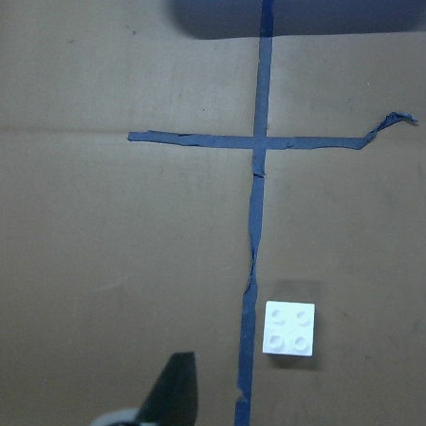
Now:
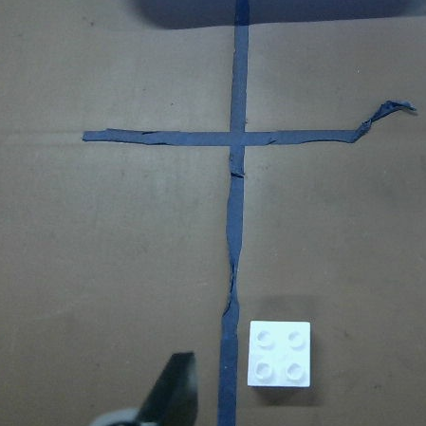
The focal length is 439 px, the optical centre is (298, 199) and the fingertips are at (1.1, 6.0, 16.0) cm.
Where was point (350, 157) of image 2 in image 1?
[356, 162]
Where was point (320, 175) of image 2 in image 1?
[329, 178]
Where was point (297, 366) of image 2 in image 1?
[302, 339]
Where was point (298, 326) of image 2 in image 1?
[304, 307]
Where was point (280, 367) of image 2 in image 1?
[289, 339]
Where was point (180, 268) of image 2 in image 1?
[210, 253]
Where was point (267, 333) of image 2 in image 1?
[279, 311]
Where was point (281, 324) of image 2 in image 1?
[291, 305]
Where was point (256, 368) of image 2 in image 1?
[270, 339]
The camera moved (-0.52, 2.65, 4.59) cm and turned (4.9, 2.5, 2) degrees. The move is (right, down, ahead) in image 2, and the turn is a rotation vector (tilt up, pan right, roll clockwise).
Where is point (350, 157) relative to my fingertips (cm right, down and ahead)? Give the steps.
Same point in image 1: (356, 162)
Lens distortion: small
Without the rotation = (356, 162) rotated by (-4.9, -2.5, -2) degrees = (336, 198)
Shift in y = 198 - 157 = 41 px
Pixels from centre = 198 - 199 = -1 px
Depth = (focal length · move down - pixels from centre · move ahead) / shift = (439 · 2.65 - (-1) · 4.59) / 41 = (1163.35 - (-4.59)) / 41 = 1167.94 / 41 = 28.5 cm
Right of the camera = (x - centre x) · depth / focal length = (350 - 298) · 28.5 / 439 = 3.4 cm
Down from the camera = (y - centre y) · depth / focal length = (157 - 199) · 28.5 / 439 = -2.7 cm
From the fingertips = (right, down, depth) - fingertips = (3.4, -2.7, 28.5) - (1.1, 6.0, 16.0) = (2.3, -8.7, 12.5) cm
If I closed now, would that point be between the fingertips? no
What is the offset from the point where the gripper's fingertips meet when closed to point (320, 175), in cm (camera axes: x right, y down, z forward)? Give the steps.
Same point in image 1: (329, 178)
Lens distortion: small
Without the rotation = (329, 178) rotated by (-4.9, -2.5, -2) degrees = (310, 215)
Shift in y = 215 - 175 = 40 px
Pixels from centre = 215 - 199 = 16 px
Depth = (focal length · move down - pixels from centre · move ahead) / shift = (439 · 2.65 - 16 · 4.59) / 40 = (1163.35 - 73.44) / 40 = 1089.91 / 40 = 27.2 cm
Right of the camera = (x - centre x) · depth / focal length = (320 - 298) · 27.2 / 439 = 1.4 cm
Down from the camera = (y - centre y) · depth / focal length = (175 - 199) · 27.2 / 439 = -1.5 cm
From the fingertips = (right, down, depth) - fingertips = (1.4, -1.5, 27.2) - (1.1, 6.0, 16.0) = (0.3, -7.5, 11.2) cm
If I closed now, would that point be between the fingertips? no
